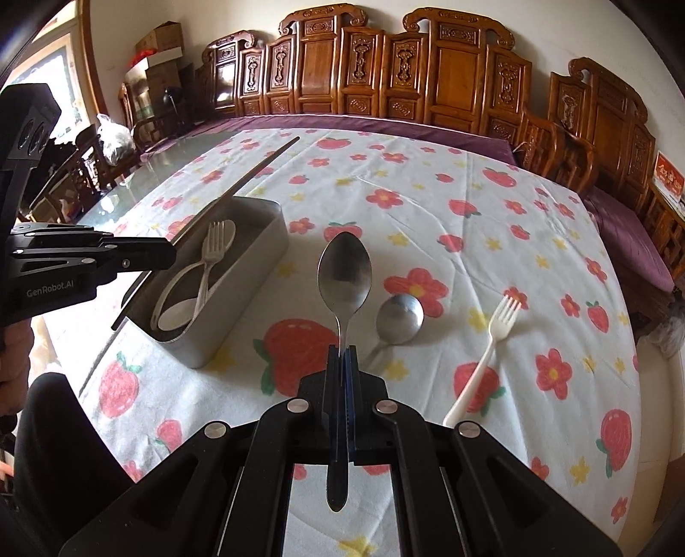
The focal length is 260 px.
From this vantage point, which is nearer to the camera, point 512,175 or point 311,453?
point 311,453

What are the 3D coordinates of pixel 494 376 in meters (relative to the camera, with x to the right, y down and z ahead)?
(0.144, 0.082, 0.208)

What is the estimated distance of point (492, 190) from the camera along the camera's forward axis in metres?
0.411

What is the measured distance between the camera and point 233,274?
0.782 feet

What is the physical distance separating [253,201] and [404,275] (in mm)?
211

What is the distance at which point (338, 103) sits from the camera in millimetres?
1115

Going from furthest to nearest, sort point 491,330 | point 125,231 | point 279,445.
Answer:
1. point 125,231
2. point 491,330
3. point 279,445

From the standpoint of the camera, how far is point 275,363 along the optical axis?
23.2cm

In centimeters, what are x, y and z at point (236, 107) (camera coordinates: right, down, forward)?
(-67.7, -118.3, 132.1)

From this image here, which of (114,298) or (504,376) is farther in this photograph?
(114,298)

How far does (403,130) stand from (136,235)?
101.1 cm

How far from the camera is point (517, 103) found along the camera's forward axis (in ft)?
2.464

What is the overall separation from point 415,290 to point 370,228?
115 mm

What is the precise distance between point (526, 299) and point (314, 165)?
0.435m

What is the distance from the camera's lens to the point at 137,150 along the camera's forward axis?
1.190m

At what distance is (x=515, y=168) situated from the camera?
0.486m

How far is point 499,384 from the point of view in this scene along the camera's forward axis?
0.662ft
